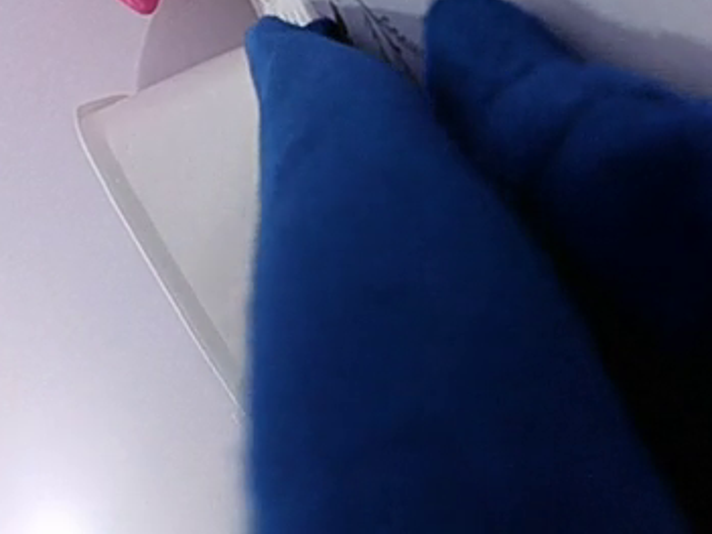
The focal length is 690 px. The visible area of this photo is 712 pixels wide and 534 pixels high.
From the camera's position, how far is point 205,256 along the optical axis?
552mm

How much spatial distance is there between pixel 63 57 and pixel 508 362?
0.812 metres

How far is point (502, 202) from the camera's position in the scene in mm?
53

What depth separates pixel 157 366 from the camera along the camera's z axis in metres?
0.846

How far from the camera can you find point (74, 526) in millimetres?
884

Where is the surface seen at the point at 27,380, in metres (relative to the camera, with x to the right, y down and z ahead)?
(-0.426, 0.145, 0.821)

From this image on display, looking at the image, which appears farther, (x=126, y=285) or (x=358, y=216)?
(x=126, y=285)

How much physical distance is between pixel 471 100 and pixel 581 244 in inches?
0.78

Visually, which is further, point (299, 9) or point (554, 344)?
point (299, 9)

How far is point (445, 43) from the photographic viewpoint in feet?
0.215

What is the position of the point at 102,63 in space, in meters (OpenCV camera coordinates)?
(-0.297, -0.228, 0.743)

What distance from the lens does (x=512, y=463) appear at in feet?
0.127

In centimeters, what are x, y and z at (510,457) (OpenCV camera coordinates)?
(0.9, 1.1, 3.9)

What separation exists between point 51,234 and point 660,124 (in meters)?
0.838

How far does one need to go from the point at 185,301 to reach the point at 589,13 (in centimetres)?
53.7

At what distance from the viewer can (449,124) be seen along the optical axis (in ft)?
0.215

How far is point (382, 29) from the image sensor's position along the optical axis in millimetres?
118

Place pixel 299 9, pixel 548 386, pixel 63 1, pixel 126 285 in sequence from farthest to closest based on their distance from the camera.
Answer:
pixel 126 285, pixel 63 1, pixel 299 9, pixel 548 386

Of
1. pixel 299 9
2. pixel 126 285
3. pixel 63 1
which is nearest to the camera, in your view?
pixel 299 9

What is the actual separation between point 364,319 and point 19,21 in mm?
824

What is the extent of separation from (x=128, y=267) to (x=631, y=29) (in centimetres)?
82.1

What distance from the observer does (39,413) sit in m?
0.834

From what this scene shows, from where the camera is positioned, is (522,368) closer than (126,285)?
Yes
